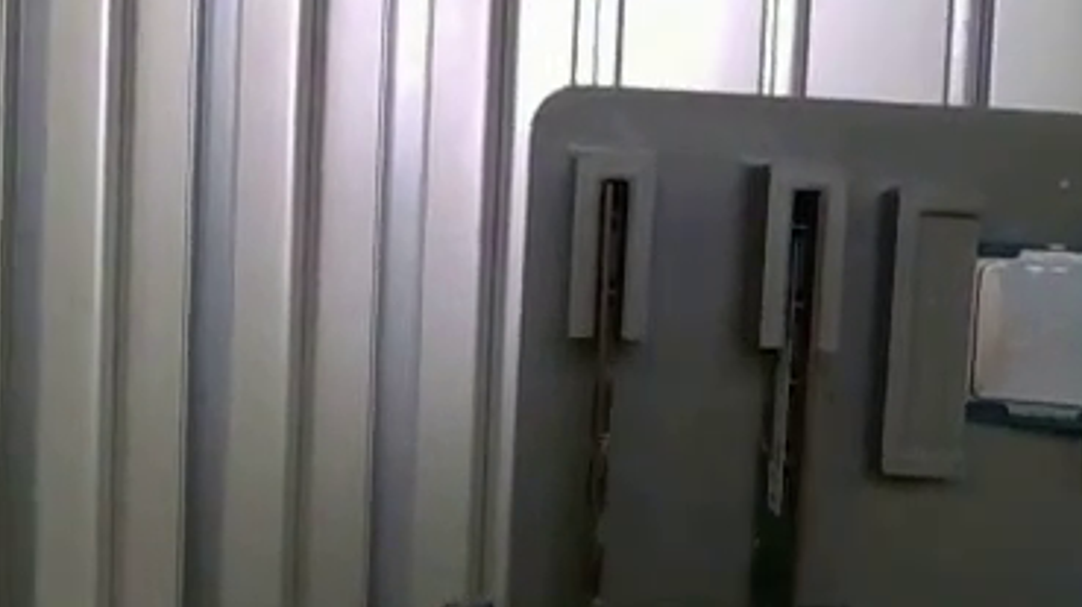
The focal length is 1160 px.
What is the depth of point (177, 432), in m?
0.244
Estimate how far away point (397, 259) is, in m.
0.245
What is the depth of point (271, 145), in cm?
24.3
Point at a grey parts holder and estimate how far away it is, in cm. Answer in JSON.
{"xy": [1074, 587], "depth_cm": 24.2}
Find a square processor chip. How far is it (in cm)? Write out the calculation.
Pixel: (1062, 312)
Edges: (1054, 426), (1065, 247)
Span in the image = sqrt((1065 - 1054)^2 + (426 - 247)^2) = 179 px
True span: about 3.6 cm
Distance from the camera = focal length * true span / span in the image = 1160 * 3.6 / 179 = 23.3 cm
